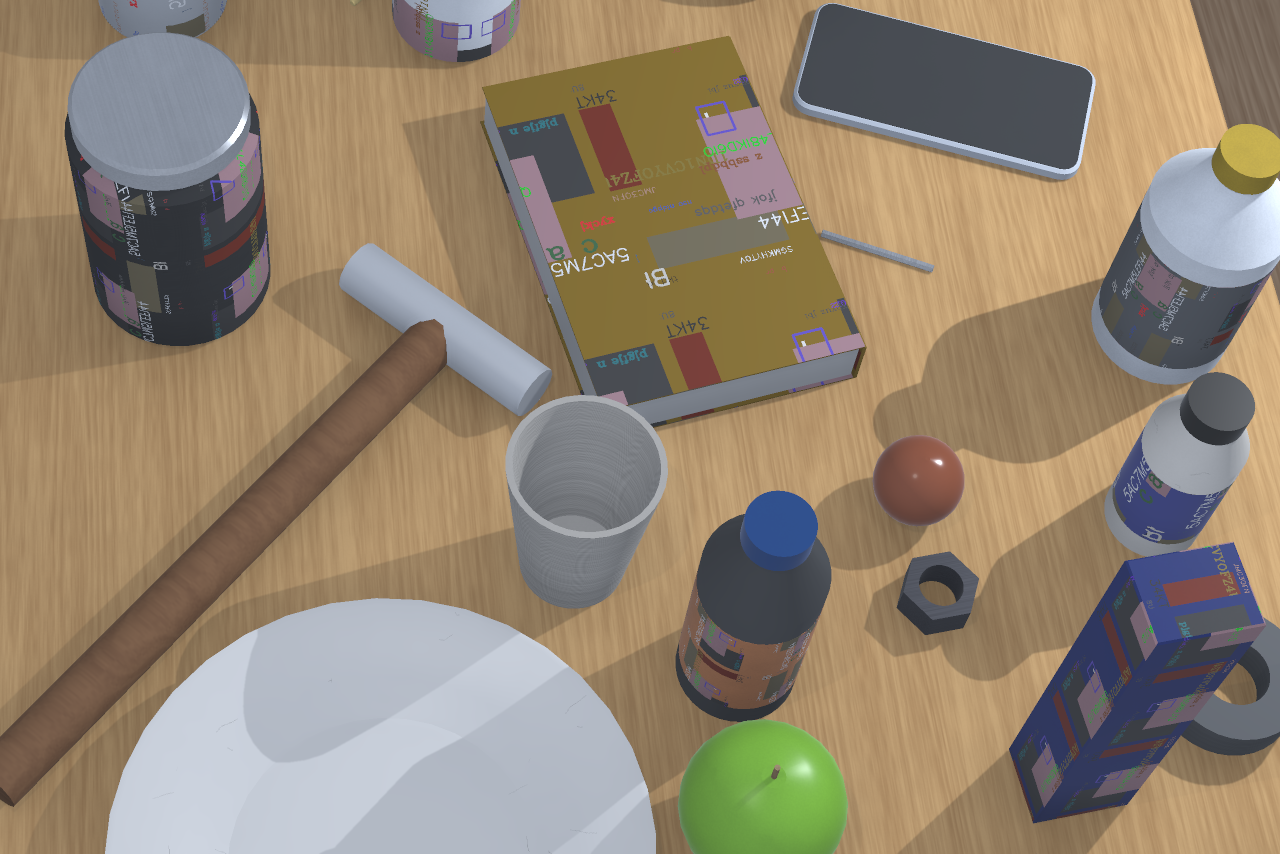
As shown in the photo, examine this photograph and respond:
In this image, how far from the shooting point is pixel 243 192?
1.04 meters

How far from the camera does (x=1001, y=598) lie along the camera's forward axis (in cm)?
109.3

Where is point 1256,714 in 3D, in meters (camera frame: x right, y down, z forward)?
(0.278, 0.130, 1.055)

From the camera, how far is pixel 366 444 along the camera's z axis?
1088mm

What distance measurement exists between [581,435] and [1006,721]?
23.4cm

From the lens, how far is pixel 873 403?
3.739 ft

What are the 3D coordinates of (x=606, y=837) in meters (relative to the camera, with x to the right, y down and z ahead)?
(-0.014, 0.176, 1.001)

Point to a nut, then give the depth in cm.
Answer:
(946, 575), 108.7 cm

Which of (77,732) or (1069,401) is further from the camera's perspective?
(1069,401)

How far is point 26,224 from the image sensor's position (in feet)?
3.75

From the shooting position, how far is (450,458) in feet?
3.62

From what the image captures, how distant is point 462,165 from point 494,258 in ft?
0.19

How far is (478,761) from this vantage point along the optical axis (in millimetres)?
1025

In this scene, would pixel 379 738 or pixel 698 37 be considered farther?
pixel 698 37

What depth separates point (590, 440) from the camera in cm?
104.1

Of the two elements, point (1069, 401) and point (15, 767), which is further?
point (1069, 401)

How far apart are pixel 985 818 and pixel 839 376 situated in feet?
0.76

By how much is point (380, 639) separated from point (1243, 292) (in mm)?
431

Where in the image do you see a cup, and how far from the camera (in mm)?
[582,490], 1073 mm
